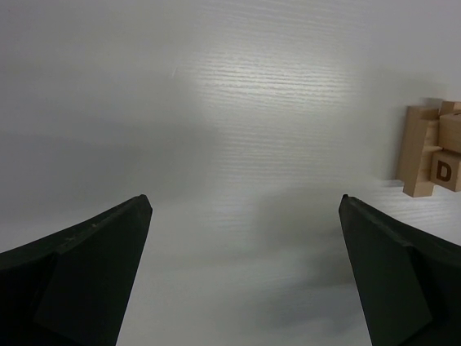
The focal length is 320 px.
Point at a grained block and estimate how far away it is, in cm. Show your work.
Location: (458, 172)
Endpoints: (454, 191), (459, 154)
Apparent size = sqrt((459 - 454)^2 + (191 - 154)^2) = 37 px
Actual size ≈ 3.3 cm
Depth = focal length * actual size / apparent size = 320 * 3.3 / 37 = 28.5 cm
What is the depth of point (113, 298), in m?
0.112
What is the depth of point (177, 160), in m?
0.254
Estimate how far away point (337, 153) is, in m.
0.298
